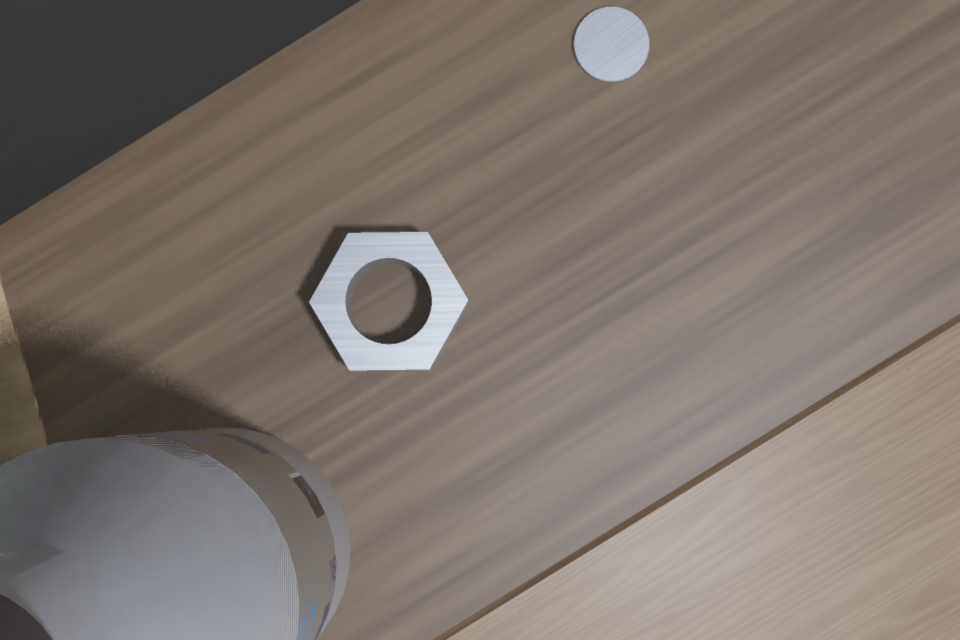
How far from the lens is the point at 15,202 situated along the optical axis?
40.1 centimetres

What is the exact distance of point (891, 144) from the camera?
1.353 feet

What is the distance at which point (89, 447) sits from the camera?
268 mm

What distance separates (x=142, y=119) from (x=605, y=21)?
0.11 m

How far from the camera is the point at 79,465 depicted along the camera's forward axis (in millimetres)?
260

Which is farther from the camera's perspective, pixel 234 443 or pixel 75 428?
pixel 75 428

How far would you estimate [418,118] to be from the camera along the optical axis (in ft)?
1.35

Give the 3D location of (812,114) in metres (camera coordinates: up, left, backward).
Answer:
(0.050, -0.081, -0.413)

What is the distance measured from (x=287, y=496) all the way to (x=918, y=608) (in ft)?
2.47

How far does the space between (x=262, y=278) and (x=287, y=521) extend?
0.378 ft

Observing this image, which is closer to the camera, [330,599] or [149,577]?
[149,577]

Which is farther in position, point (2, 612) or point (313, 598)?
point (313, 598)

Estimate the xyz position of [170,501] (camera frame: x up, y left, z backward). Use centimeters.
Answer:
(-2.8, 4.7, -25.7)

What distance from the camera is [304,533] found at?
0.32 metres

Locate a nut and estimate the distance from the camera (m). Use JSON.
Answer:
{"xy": [367, 258], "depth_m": 0.394}

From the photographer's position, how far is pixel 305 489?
1.175 ft

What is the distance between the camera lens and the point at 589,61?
41.2 cm

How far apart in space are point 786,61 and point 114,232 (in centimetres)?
16.9
